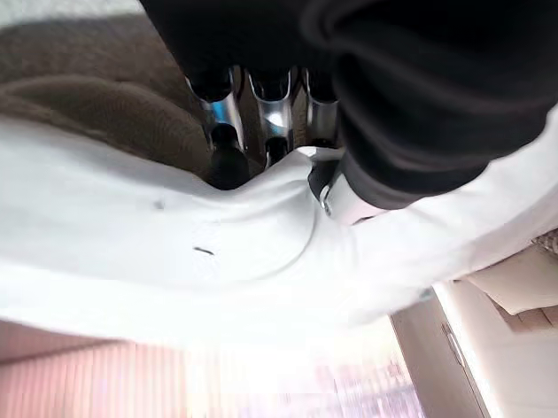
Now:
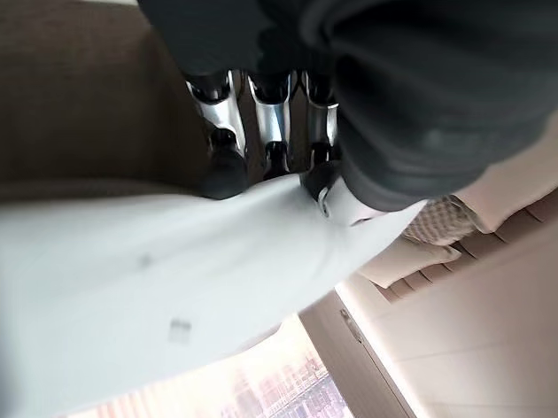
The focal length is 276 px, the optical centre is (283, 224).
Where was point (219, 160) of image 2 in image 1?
moved
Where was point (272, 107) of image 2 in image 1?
moved
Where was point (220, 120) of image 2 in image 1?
moved
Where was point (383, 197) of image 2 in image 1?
on the gripper
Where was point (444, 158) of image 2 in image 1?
on the gripper
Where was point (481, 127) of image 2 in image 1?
on the gripper
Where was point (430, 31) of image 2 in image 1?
on the gripper
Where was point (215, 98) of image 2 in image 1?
on the gripper
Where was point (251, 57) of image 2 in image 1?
on the gripper
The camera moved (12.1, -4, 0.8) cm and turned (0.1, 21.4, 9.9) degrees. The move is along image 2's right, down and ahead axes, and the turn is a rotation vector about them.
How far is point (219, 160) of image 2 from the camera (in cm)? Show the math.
Same point in image 1: it moved, so can't triangulate
Estimated depth ≈ 12.3 cm
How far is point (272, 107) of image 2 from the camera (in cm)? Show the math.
Same point in image 1: it moved, so can't triangulate
Estimated depth ≈ 13.3 cm
